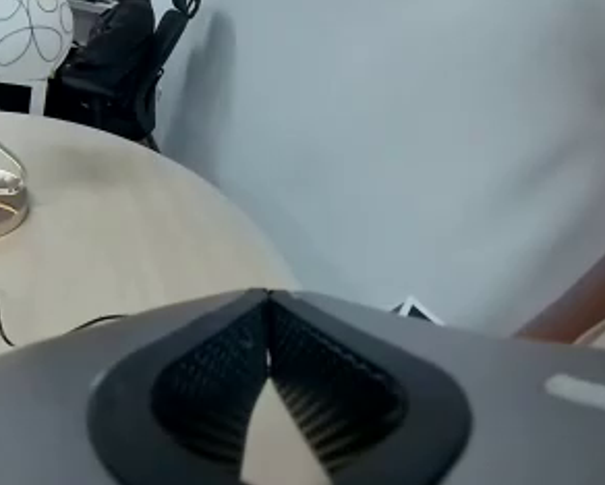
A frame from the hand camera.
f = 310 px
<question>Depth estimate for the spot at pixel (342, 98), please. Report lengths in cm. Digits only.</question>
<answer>83.5</answer>
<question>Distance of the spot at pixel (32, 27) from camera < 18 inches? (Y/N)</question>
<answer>Y.</answer>
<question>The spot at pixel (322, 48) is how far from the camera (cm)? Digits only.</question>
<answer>84.9</answer>
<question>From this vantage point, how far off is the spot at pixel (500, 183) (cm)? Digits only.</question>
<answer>61.4</answer>
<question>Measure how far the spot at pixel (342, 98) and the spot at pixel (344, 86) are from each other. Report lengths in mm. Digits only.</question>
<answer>37</answer>
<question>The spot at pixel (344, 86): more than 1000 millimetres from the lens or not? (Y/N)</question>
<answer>N.</answer>
